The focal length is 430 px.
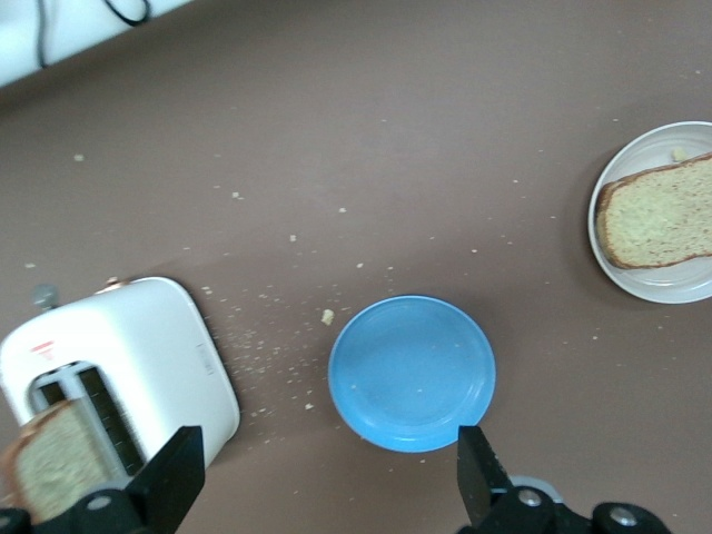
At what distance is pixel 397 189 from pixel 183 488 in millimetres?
422

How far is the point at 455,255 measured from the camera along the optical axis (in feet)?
1.691

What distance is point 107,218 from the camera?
537 millimetres

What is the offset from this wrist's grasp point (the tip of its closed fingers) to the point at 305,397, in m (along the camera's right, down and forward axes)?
(-0.060, 0.099, 0.390)

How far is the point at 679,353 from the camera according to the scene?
0.513 meters

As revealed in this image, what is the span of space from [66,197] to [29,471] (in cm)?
33.4

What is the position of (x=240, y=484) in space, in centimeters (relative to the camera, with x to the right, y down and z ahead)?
(-16.1, 28.7, 57.9)

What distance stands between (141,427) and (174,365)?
0.069 meters

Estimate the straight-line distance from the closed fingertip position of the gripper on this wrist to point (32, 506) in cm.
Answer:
32.6

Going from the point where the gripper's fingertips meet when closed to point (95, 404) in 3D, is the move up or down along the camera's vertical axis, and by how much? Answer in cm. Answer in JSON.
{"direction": "down", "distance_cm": 6.4}

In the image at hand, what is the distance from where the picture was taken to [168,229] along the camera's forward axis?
53.4 cm

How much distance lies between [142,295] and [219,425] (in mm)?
171

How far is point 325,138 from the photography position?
506mm

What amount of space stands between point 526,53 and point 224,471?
0.639 m

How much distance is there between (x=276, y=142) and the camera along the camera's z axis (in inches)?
20.07

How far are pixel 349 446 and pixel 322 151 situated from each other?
1.227ft

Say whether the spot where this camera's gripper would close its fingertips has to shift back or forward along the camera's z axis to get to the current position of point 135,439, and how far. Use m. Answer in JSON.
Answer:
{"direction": "forward", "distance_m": 0.235}

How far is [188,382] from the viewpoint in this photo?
18.13 inches

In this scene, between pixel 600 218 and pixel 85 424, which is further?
pixel 600 218

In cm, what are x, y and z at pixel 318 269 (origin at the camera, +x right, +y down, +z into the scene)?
(-5.0, -0.3, 52.9)

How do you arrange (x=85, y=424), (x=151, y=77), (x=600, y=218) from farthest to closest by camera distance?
(x=151, y=77) → (x=600, y=218) → (x=85, y=424)

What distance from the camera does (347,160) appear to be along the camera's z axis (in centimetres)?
50.7

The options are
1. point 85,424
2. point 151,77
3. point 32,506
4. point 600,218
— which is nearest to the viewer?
point 32,506

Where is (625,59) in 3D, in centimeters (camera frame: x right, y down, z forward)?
(29.3, -23.4, 47.1)

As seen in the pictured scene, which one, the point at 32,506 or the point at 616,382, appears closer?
the point at 32,506

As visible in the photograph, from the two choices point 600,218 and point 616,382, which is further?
point 616,382

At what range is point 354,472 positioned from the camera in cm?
56.5
